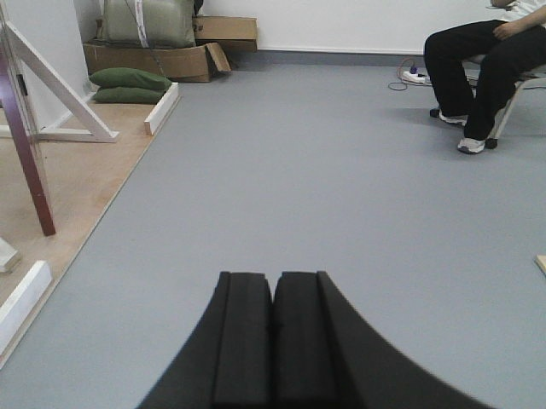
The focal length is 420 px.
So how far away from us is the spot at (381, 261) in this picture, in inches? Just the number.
58
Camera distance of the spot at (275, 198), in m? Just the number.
1.81
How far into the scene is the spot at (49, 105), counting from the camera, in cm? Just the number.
227
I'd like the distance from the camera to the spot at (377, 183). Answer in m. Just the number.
1.93
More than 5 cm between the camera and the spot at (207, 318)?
Yep
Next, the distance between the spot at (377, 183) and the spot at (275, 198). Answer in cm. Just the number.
48
